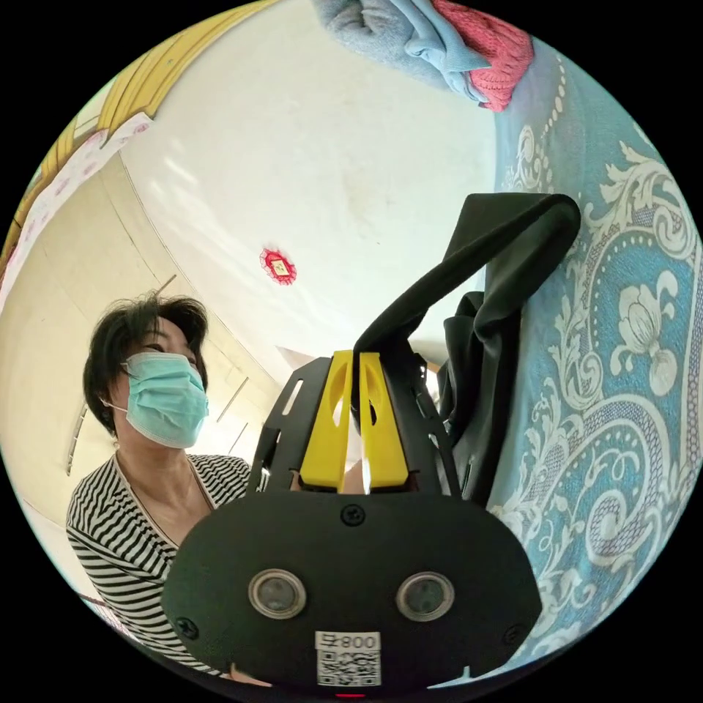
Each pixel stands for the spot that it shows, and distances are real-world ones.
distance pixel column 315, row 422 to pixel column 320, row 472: 0.021 metres.
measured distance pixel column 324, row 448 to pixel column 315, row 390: 0.028 metres.
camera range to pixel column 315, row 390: 0.089 metres.
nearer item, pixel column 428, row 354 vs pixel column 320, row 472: Pixel column 320, row 472.
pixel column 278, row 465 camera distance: 0.061 metres.
